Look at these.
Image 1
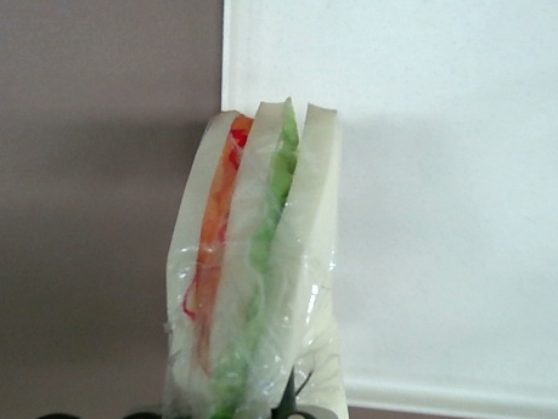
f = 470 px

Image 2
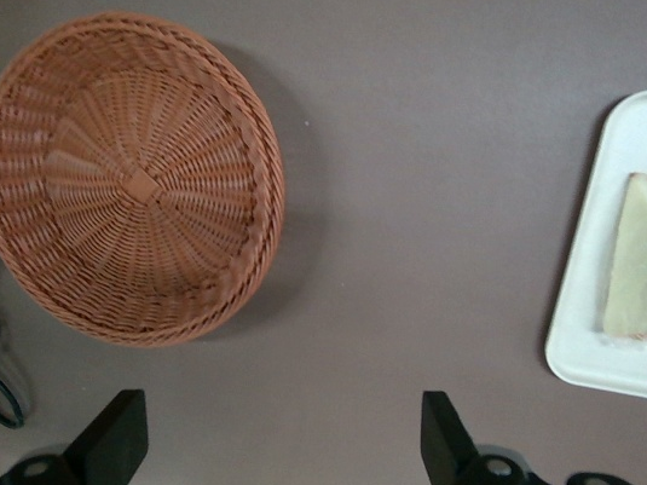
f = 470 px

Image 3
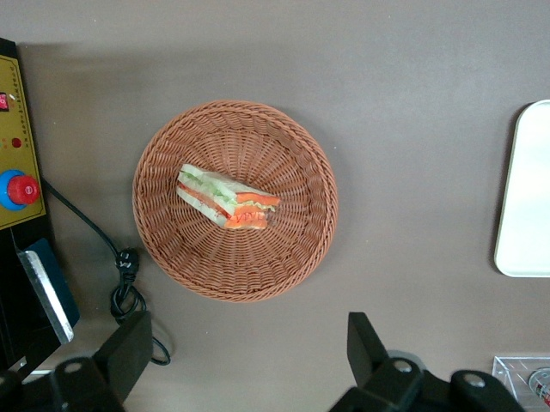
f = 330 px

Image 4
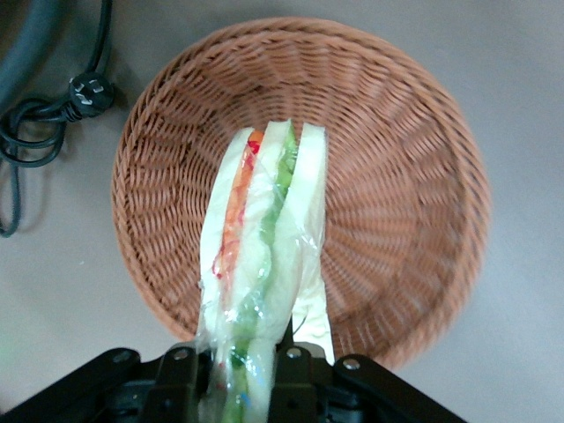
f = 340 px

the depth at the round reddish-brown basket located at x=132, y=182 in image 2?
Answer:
0.454 metres
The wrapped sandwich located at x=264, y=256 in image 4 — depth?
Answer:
0.130 metres
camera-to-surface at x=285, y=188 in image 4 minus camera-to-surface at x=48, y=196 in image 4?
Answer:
-0.217 metres
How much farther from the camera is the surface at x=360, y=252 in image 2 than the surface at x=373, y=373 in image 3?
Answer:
0.346 metres
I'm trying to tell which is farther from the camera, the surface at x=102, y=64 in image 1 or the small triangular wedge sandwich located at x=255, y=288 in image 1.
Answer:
the surface at x=102, y=64 in image 1
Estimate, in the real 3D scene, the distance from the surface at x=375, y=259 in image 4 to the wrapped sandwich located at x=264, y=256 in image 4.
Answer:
0.188 metres
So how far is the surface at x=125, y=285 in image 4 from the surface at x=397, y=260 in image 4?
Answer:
0.288 metres
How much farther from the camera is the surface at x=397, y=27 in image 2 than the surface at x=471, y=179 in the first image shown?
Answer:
0.163 metres
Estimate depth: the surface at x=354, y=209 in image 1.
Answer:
0.256 metres
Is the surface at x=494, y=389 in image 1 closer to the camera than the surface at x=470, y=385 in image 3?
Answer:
no
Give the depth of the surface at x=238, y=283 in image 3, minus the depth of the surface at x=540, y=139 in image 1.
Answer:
0.281 metres
